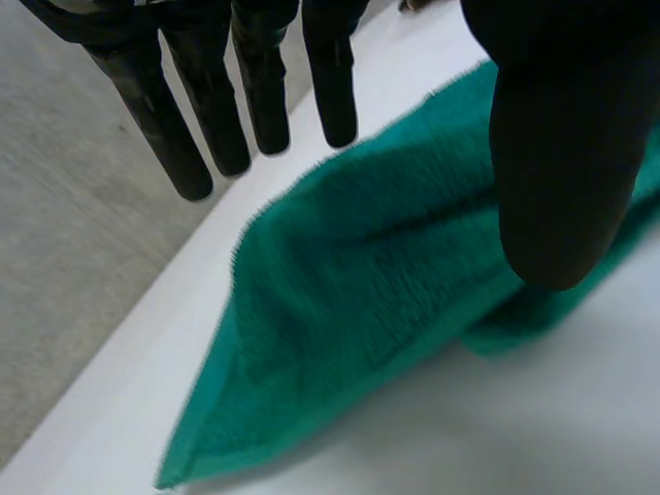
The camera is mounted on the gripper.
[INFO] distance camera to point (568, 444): 10 centimeters.
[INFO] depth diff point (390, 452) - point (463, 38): -21 centimeters.
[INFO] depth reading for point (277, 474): 15 centimeters.
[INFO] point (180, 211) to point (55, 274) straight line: 16 centimeters.
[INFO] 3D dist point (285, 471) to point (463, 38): 34 centimeters.
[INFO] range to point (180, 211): 55 centimeters.
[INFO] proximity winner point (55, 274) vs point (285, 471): Point (285, 471).
